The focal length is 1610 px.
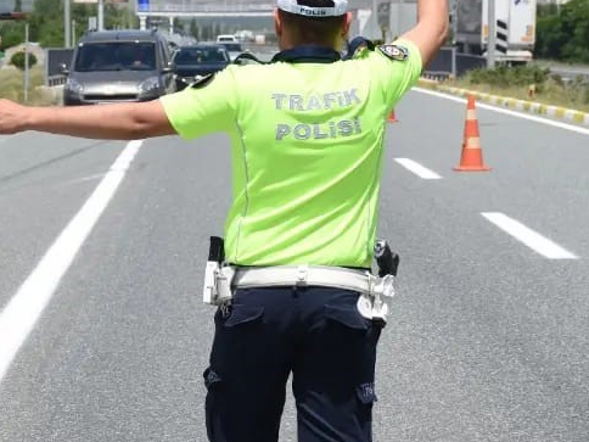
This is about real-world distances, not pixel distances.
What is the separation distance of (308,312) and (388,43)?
782mm

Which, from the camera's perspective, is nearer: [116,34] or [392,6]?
[116,34]

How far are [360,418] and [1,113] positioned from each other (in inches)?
48.0

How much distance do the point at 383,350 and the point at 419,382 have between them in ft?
2.50

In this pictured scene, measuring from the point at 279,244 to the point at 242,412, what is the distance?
0.42m

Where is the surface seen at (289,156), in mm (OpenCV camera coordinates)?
(-14, -160, 3997)

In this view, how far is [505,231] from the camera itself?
42.0 ft

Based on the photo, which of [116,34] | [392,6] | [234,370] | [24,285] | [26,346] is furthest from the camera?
[392,6]

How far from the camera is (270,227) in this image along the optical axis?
13.2 feet

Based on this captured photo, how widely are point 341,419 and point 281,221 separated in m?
0.51

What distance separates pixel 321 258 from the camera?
3972 millimetres

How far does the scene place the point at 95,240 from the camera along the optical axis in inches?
481

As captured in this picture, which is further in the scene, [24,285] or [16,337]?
[24,285]

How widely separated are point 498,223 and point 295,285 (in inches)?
379

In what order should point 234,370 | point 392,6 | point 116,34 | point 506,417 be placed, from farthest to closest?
point 392,6 → point 116,34 → point 506,417 → point 234,370

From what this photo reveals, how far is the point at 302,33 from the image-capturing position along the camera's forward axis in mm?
4025

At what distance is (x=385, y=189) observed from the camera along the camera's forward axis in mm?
16223

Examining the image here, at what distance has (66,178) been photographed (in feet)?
59.3

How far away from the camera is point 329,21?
13.2 feet

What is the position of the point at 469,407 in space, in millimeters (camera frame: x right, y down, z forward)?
(718, 768, 6794)

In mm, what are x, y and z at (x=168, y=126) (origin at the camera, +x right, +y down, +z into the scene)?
(-319, -241, 4079)

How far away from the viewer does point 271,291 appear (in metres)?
3.91

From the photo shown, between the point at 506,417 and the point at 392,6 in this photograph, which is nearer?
the point at 506,417
